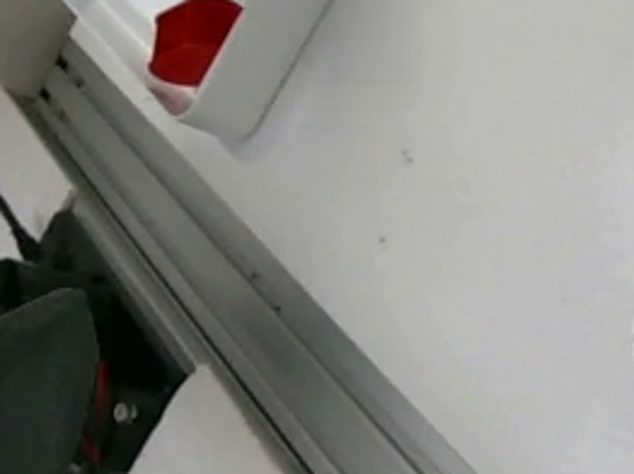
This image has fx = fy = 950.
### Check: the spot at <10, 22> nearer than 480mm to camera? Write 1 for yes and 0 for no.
0

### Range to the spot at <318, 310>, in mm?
461mm.

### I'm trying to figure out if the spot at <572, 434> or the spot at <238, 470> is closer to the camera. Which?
The spot at <572, 434>.

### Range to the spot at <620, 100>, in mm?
361mm.

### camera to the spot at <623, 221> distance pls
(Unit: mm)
348mm.

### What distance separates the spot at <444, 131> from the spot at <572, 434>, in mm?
150mm.

